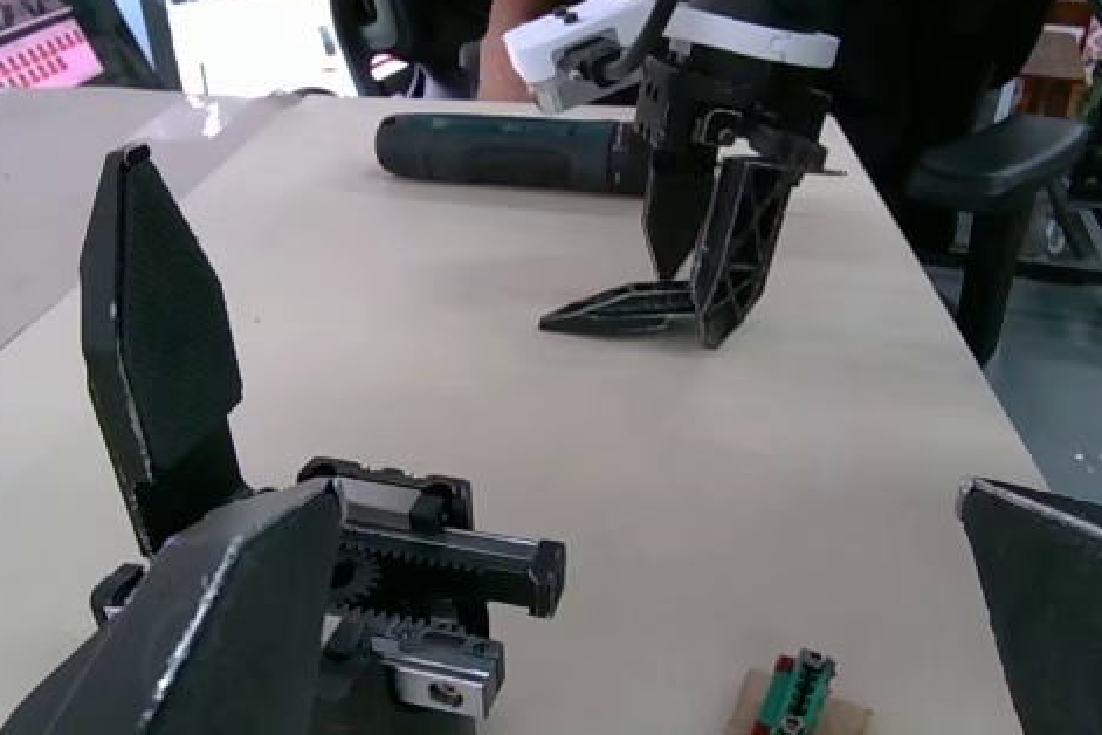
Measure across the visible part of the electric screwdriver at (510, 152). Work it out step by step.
Physical span: about 3.7 cm
Edges: (509, 186), (513, 118)
Span in pixels = sqrt((513 - 509)^2 + (186 - 118)^2) = 68 px
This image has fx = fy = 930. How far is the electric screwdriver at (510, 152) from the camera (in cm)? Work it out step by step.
Distance from the camera = focal length * physical span / span in pixels = 930 * 3.7 / 68 = 50.6 cm
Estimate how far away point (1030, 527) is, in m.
0.090
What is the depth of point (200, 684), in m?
0.065
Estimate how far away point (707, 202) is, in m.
0.363
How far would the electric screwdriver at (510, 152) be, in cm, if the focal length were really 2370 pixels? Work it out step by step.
Distance from the camera = focal length * physical span / span in pixels = 2370 * 3.7 / 68 = 129.0 cm
